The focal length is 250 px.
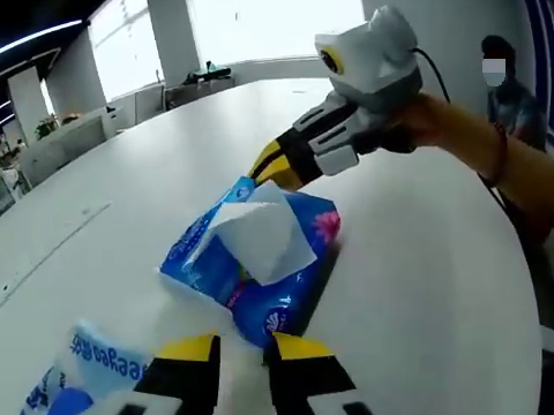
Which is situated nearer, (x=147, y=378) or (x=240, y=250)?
(x=147, y=378)

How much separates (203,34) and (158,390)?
296.5cm

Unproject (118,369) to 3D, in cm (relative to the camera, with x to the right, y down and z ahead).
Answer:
(-10.1, 10.5, 10.7)

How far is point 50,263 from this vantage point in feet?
0.736

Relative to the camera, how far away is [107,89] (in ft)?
10.407

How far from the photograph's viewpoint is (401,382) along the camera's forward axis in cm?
10.9

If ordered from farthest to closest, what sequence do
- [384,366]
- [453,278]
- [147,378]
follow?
1. [453,278]
2. [384,366]
3. [147,378]

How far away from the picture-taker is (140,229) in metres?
0.266

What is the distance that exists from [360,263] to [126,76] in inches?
162.58

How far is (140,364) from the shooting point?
0.108 m

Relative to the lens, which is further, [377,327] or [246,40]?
[246,40]

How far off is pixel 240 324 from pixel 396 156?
0.356 meters

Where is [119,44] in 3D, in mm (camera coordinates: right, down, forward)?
(-2310, -2599, 2550)

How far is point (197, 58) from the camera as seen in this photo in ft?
7.437

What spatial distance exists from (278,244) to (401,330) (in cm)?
10.8

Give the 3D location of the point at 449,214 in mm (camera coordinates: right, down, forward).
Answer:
(202, 5, 232)

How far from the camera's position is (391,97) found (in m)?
0.164

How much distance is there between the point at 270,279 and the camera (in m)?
0.147

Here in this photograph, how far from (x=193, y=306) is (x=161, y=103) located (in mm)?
2730

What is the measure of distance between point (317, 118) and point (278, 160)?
0.058 m

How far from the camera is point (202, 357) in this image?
79 mm

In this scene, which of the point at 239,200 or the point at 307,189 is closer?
the point at 239,200

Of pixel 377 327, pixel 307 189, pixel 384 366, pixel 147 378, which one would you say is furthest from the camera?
pixel 307 189
